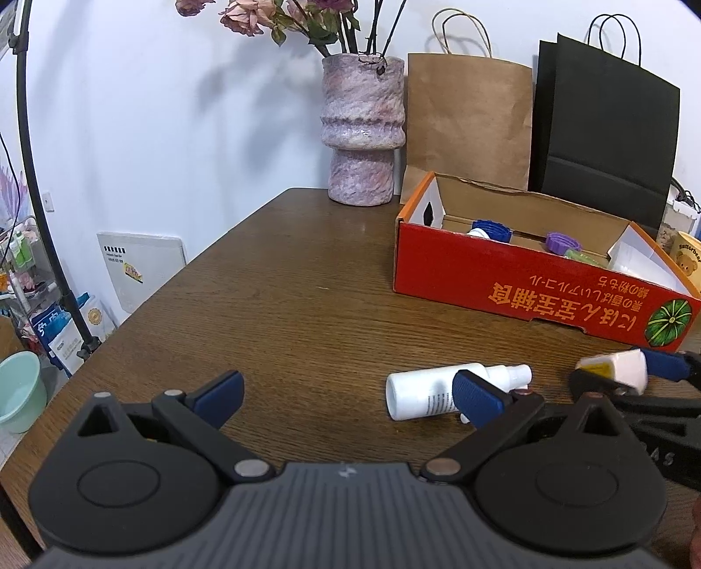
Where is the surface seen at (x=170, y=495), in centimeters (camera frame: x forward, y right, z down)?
(4.5, -3.3, 3.7)

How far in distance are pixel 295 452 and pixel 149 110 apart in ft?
2.75

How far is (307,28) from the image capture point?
0.37 m

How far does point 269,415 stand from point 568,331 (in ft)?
0.88

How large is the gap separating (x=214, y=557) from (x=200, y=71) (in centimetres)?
78.5

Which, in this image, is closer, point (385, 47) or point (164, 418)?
point (164, 418)

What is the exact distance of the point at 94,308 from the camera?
1.02 meters

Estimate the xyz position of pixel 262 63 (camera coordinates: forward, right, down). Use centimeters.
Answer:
(51.1, -17.1, -45.1)

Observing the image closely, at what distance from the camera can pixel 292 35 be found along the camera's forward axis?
1.542ft

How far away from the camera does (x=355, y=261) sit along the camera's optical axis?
35.7 centimetres

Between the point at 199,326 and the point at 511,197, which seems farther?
the point at 511,197

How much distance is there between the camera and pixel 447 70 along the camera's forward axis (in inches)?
16.20

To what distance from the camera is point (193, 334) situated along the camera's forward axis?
0.25 meters

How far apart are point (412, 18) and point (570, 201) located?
40.2 cm

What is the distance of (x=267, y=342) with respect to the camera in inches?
9.68

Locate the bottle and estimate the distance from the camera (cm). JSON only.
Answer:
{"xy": [442, 390], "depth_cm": 17.5}

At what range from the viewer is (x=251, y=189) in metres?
0.67

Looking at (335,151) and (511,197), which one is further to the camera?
(335,151)
